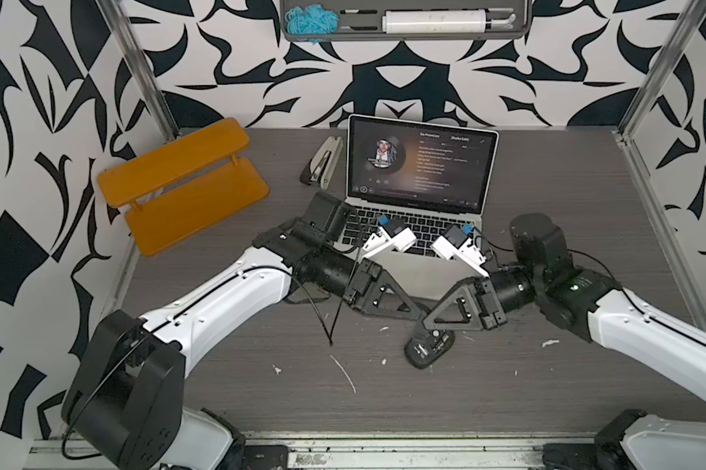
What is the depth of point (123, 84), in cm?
106.4
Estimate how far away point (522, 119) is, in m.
1.24
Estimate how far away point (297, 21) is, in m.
0.92
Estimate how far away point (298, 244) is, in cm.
63.4
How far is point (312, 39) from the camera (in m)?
0.93
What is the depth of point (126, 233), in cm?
104.6
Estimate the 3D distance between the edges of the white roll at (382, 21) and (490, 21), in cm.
20.4
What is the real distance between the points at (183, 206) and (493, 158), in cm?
67.2
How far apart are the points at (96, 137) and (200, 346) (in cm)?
67.2
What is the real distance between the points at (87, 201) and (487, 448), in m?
0.85
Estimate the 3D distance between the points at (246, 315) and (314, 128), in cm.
77.1
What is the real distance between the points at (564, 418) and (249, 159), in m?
0.83
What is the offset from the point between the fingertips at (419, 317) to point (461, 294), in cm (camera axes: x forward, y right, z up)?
-1.2, 5.6, 3.5
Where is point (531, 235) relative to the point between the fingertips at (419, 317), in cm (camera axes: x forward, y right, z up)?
-4.1, 14.2, 12.0
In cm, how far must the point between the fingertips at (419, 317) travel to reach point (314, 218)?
20.1
